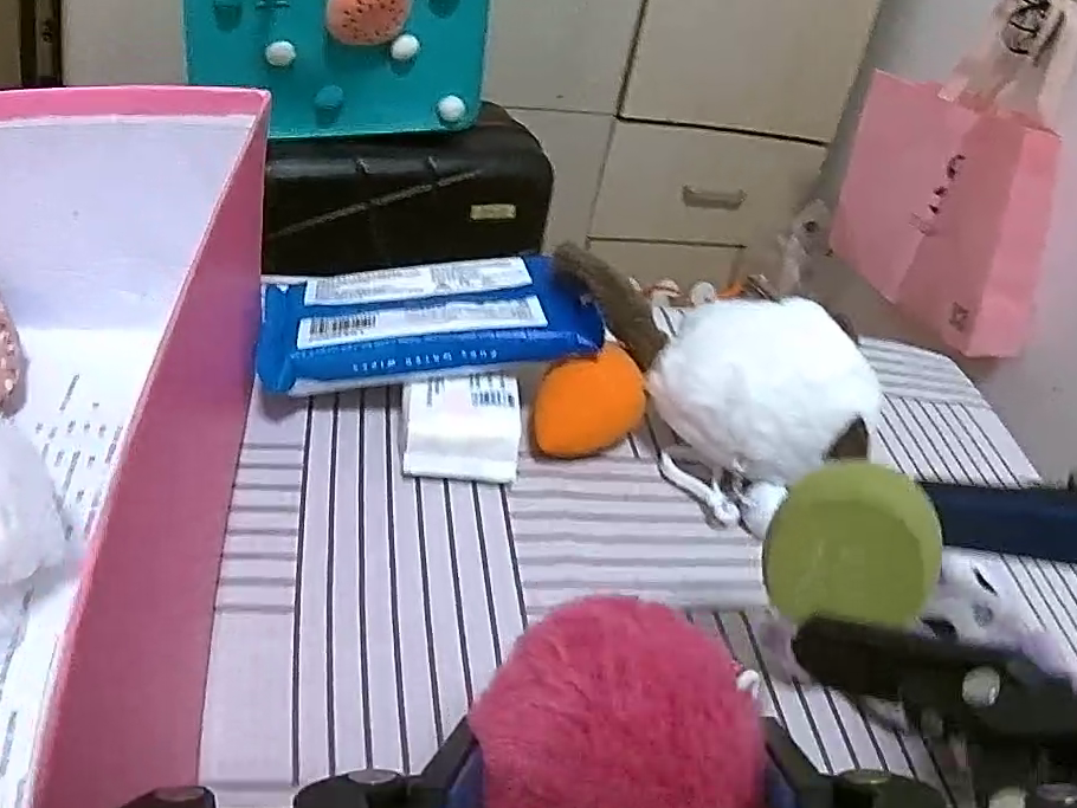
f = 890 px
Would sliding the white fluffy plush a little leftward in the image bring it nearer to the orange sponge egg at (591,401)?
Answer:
yes
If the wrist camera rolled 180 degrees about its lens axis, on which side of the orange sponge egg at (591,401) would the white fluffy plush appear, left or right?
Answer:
left
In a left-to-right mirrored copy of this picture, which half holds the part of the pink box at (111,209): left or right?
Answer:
right
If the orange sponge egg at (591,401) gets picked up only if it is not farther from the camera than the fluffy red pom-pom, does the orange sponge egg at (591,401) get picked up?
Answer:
no
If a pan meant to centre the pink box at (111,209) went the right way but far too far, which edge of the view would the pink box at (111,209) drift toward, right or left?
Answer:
right
